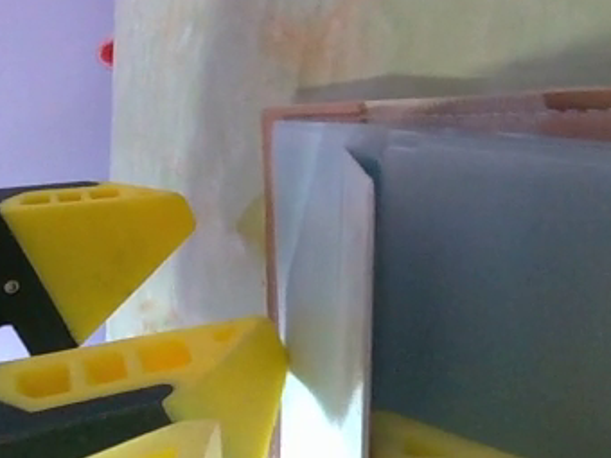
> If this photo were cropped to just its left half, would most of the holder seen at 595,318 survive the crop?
No
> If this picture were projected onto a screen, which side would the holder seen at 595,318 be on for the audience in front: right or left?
Right
